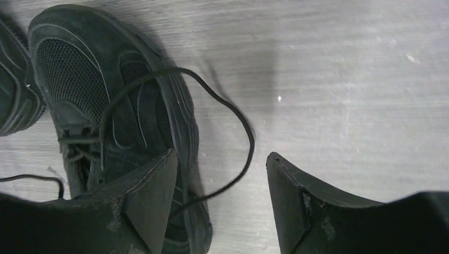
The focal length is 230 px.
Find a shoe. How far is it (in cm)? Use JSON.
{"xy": [22, 106], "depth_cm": 21.0}
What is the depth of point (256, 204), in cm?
24.0
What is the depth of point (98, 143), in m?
0.156
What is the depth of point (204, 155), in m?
0.229
